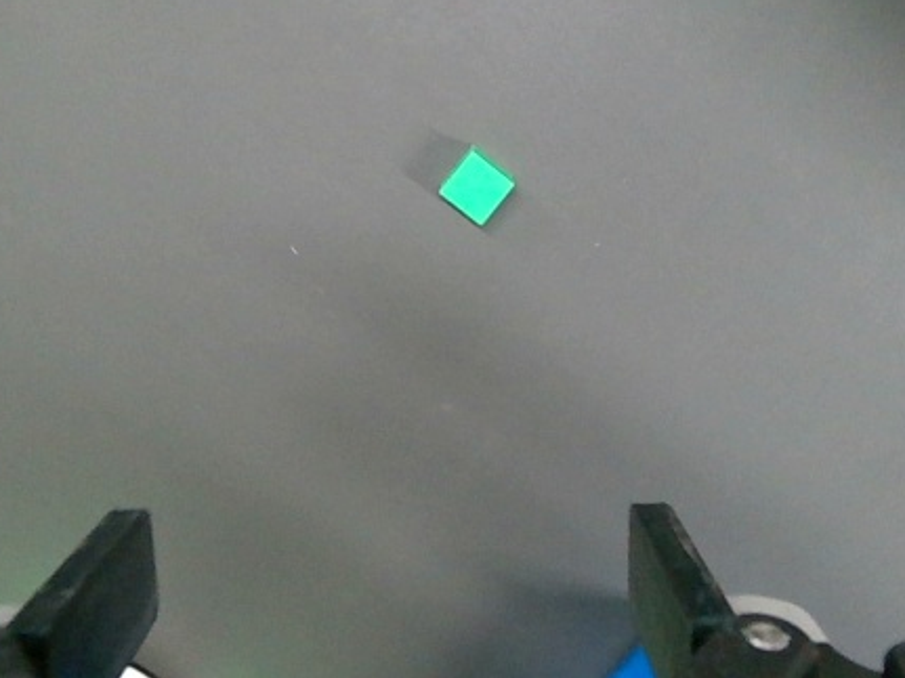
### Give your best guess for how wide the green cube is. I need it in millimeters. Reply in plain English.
Just about 38 mm.

